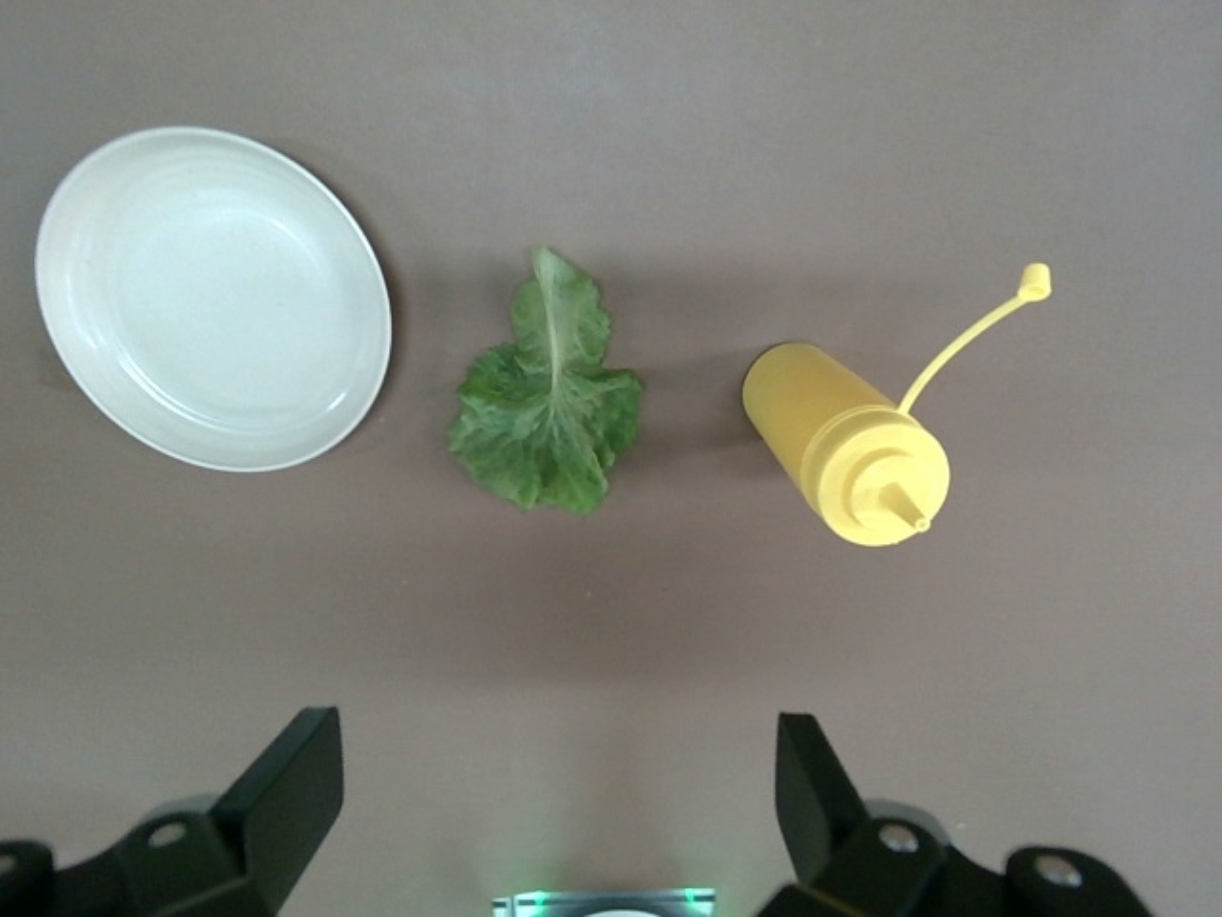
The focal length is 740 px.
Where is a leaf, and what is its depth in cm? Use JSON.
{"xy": [548, 400], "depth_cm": 46.2}
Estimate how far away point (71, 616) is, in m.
0.52
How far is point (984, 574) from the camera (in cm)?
54.4
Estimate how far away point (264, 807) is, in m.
0.12
